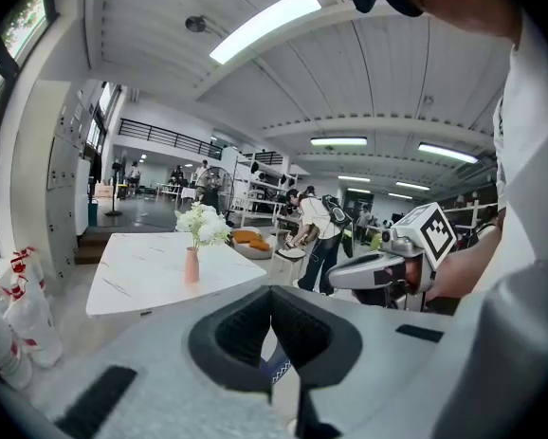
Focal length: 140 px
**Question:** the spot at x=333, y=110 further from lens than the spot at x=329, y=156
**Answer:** no

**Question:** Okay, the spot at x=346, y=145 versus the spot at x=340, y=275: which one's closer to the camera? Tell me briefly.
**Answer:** The spot at x=340, y=275, by the look of it.

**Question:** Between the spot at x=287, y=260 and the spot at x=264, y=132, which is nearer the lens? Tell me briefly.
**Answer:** The spot at x=287, y=260, by the look of it.

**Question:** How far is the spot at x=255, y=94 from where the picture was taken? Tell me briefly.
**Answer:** Somewhere near 2.01 meters.

